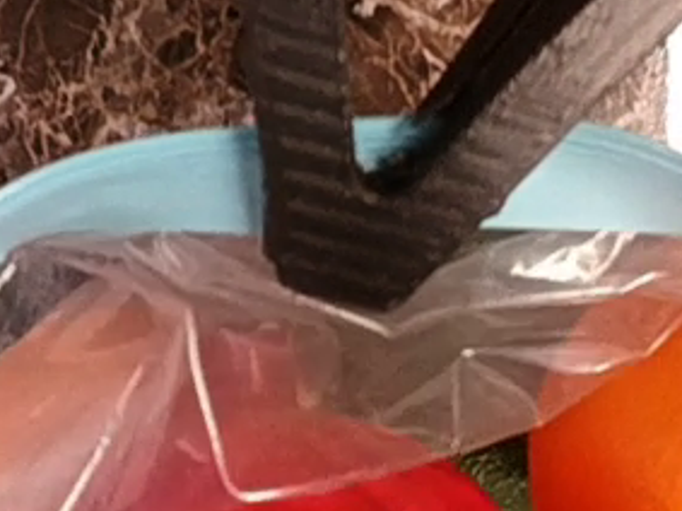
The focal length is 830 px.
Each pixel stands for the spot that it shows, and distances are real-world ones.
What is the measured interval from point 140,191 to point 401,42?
0.116m

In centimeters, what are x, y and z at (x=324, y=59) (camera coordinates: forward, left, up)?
(7.9, 0.2, 1.9)

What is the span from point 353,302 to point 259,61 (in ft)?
0.102

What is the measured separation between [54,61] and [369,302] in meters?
0.136

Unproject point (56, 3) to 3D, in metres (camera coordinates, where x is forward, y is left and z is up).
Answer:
(0.194, 0.071, 0.063)

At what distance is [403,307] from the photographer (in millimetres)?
105

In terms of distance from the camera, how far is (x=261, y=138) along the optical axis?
85 millimetres

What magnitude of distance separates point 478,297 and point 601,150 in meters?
0.024

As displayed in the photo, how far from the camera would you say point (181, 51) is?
19.5 cm

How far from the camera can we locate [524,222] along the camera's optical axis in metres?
0.099

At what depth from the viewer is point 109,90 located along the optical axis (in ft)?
0.644

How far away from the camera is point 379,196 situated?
8.8 cm

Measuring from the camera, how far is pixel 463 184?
0.087m

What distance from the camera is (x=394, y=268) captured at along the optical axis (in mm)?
93

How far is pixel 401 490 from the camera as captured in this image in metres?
0.087

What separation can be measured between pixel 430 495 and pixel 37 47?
15.8cm

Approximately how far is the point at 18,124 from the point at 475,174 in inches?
5.84

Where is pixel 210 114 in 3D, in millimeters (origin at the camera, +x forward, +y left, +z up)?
(197, 31, 34)
